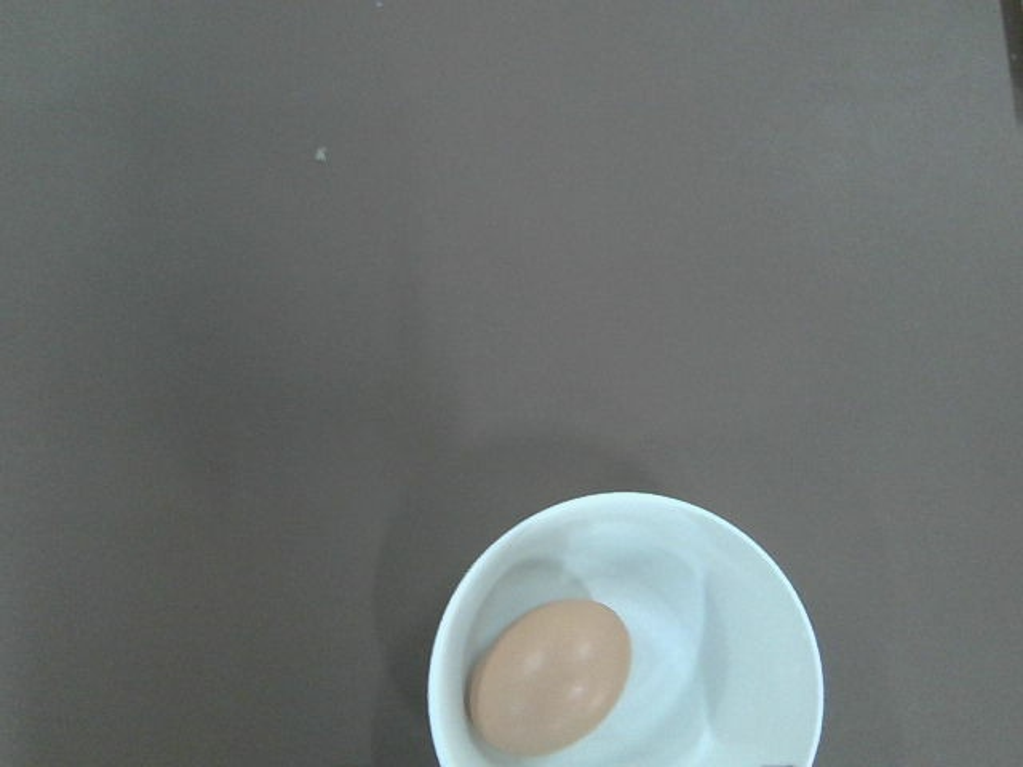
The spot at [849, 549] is 0.0 in above the tabletop.
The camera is 9.1 in above the tabletop.
